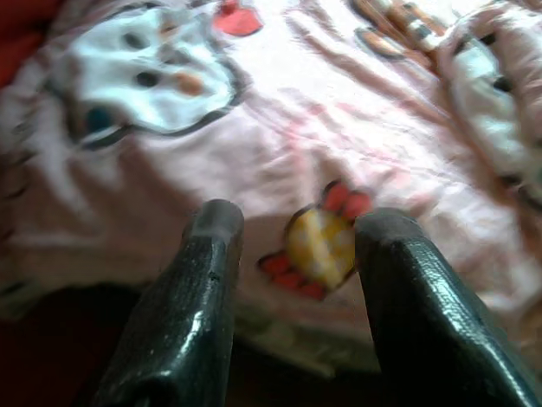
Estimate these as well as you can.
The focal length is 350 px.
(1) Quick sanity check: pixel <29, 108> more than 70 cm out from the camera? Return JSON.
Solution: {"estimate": false}
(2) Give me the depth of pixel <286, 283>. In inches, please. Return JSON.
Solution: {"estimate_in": 11.1}
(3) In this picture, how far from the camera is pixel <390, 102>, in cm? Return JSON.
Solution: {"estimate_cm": 34.7}
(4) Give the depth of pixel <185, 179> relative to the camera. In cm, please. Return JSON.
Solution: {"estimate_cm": 27.3}
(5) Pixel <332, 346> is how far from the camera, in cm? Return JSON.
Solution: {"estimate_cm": 37.2}
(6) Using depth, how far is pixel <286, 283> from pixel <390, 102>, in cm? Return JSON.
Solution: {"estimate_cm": 20.8}
